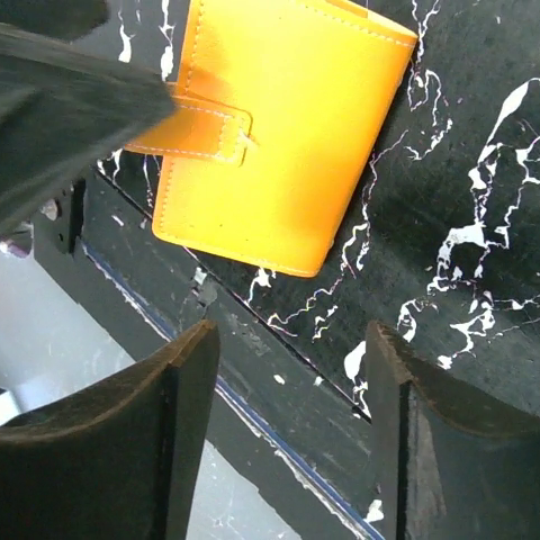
Prompt: Can you confirm the jaws are lined up with the card holder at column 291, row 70 to within 20 mm?
Response: No

Prompt: What is the forward (approach-axis) distance from the jaw tips to the card holder?
Response: Around 75 mm

